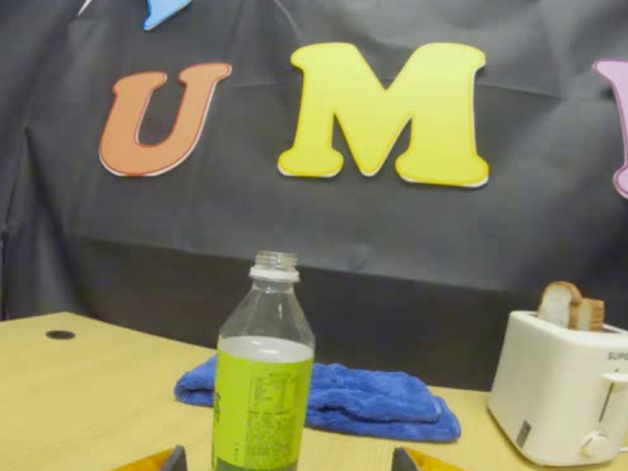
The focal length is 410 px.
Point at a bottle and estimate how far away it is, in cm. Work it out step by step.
Pixel: (269, 343)
Opposite edges: (215, 379), (309, 386)
Size in the image = √((309 - 215)² + (386 - 379)²) = 94 px
Real size ≈ 5.5 cm
Distance = focal length × real size / size in the image = 410 × 5.5 / 94 = 24.0 cm
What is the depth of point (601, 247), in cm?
49.1
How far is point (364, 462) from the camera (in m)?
0.35
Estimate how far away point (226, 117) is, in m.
0.72
